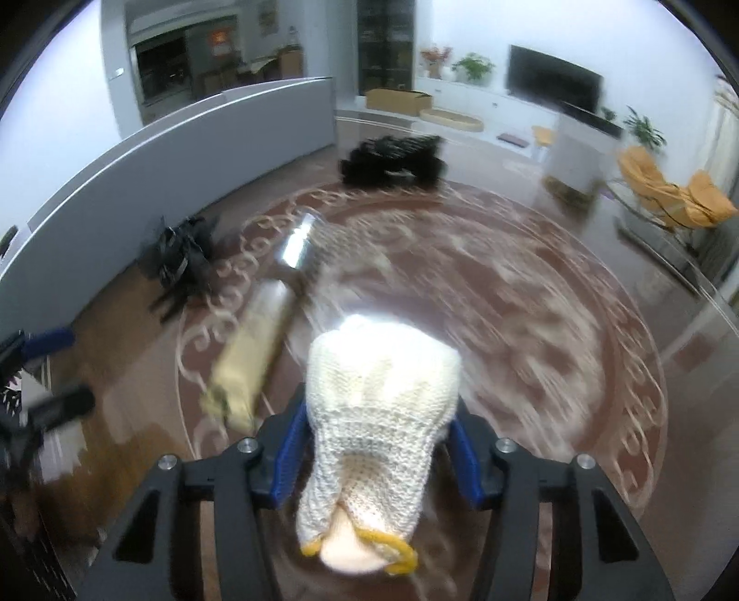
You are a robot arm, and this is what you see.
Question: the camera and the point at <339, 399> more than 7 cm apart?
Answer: Yes.

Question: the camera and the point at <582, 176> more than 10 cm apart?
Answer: Yes.

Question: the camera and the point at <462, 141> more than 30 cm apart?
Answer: Yes.

